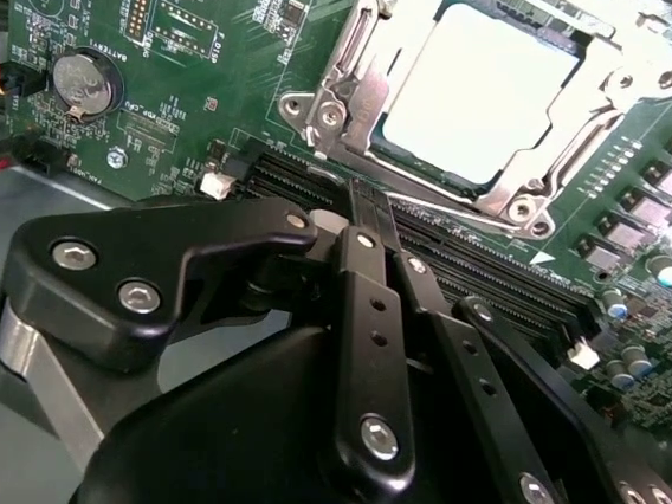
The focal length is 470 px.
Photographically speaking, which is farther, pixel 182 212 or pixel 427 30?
pixel 427 30

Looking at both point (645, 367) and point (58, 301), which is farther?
point (645, 367)

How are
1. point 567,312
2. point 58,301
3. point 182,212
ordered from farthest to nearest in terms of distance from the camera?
point 567,312
point 182,212
point 58,301

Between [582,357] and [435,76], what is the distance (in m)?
0.11

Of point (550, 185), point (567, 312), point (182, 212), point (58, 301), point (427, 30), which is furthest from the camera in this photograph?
point (567, 312)

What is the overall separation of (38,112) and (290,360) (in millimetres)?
147

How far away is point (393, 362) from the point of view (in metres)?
0.08

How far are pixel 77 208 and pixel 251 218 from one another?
0.10 metres

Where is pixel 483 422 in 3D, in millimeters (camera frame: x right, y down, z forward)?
(24, 28, 77)

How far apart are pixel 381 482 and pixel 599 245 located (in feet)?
0.43

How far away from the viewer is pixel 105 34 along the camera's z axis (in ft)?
0.48

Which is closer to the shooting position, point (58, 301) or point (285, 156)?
point (58, 301)

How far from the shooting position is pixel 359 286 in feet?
0.32

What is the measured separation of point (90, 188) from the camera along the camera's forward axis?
17.5cm

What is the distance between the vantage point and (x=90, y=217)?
8.2 cm

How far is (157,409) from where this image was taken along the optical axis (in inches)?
2.48

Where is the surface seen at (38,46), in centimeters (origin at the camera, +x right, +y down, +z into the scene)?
(-10.0, -6.9, 15.0)

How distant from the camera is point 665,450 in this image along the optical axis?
8.28 inches

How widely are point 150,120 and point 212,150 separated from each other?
2.4 cm

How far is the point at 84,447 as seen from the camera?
0.06m

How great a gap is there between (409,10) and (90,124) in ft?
0.38

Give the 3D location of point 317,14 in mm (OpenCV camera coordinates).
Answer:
(-5, -70, 135)

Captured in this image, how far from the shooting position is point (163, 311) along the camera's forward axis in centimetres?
7.2
